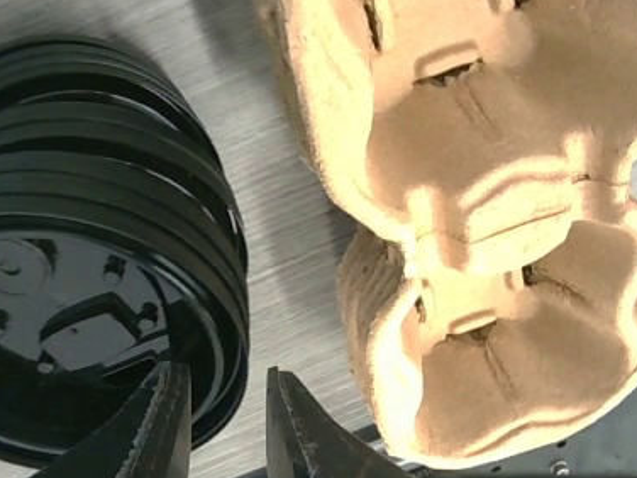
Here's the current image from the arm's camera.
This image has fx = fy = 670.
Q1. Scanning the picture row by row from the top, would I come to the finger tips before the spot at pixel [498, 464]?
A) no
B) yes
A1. B

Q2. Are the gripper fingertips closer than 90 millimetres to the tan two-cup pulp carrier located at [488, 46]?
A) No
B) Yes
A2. A

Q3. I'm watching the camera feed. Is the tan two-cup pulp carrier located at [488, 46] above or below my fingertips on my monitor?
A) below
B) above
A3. B

